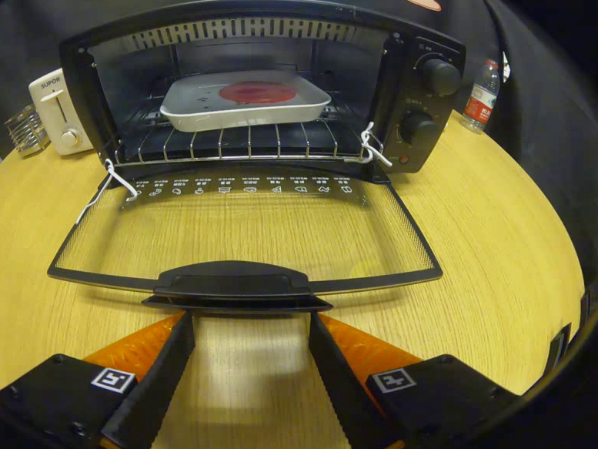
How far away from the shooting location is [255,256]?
0.186 m

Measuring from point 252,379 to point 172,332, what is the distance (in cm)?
6.1

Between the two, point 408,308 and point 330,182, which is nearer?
point 408,308

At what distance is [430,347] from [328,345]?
4.02 inches

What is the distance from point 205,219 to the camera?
203 mm

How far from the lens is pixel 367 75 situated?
0.600 ft

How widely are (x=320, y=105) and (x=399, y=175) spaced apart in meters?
0.137

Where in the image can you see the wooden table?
[497,256]

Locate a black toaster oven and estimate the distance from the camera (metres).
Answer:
(420, 99), 0.173 metres

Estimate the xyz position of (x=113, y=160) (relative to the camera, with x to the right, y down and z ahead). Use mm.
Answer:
(-161, -66, 172)

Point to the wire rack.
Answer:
[228,143]

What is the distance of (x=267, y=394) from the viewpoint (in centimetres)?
12.0

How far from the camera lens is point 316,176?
9.80 inches

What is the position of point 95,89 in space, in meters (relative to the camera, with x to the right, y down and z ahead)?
(-0.152, -0.123, 0.120)

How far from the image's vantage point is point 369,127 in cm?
19.9

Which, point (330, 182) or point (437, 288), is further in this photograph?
point (330, 182)

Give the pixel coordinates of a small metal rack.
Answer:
[25,129]

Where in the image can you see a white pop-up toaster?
(60, 112)

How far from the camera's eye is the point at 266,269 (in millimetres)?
131

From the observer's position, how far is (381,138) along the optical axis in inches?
8.35

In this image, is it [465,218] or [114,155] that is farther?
[465,218]

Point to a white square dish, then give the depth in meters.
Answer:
[245, 105], 0.185 meters

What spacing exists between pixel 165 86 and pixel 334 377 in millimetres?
383
